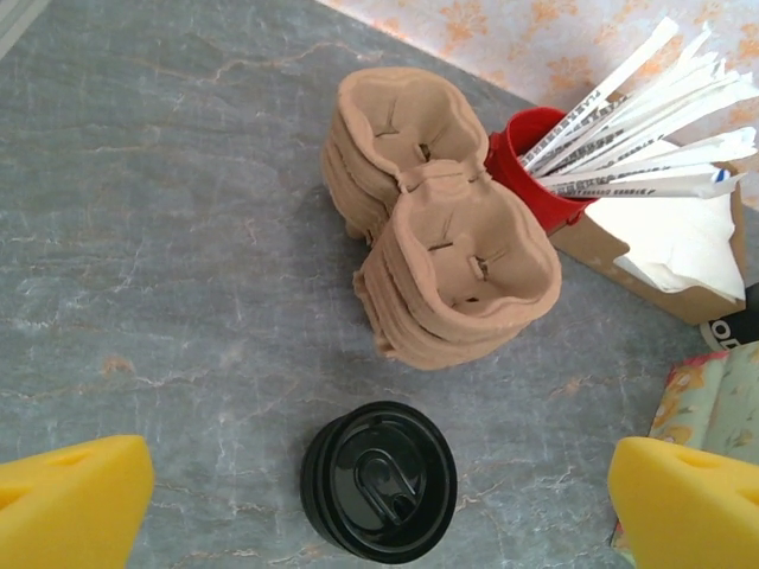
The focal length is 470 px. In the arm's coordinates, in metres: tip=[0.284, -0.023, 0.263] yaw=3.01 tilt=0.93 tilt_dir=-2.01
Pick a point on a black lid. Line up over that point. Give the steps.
Black lid: pixel (378, 480)
Going straight down, the gripper lands at: (240, 481)
Error right in the image ≈ 0.083 m
Error up in the image ≈ 0.001 m
Image right, in the arm's axes = (cos(yaw), sin(yaw)) = (cos(3.01), sin(3.01)) = (-0.991, 0.131)
Image up, in the arm's axes = (-sin(yaw), cos(yaw)) = (-0.131, -0.991)
Move = error right × image right + error up × image up = 0.083 × (-0.991, 0.131) + 0.001 × (-0.131, -0.991) = (-0.082, 0.010) m
New position = tip + move = (0.284, -0.023) + (-0.082, 0.010) = (0.202, -0.013) m
Length of the move = √((-0.082)² + 0.010²) = 0.083 m
Lined up to begin with (within 0.02 m)? 0.083 ≥ 0.02, so no
